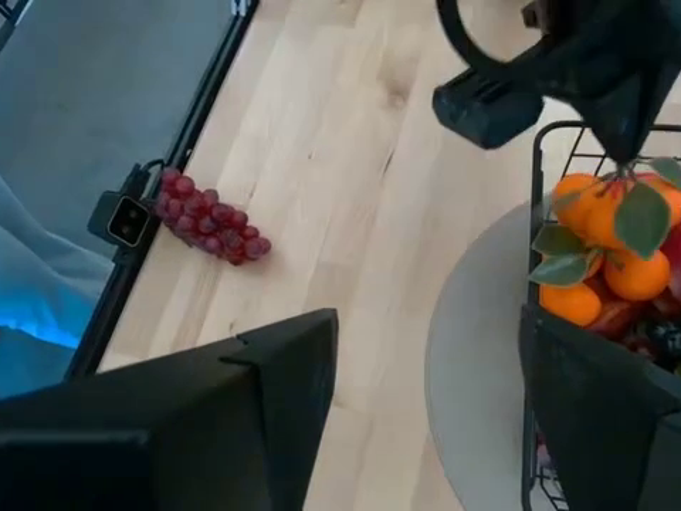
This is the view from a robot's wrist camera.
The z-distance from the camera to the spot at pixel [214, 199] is 48.2cm.
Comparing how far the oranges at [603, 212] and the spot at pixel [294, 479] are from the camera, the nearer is the spot at pixel [294, 479].
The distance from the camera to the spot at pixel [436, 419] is 39.4cm.
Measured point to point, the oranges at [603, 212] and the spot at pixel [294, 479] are 28.6cm apart.
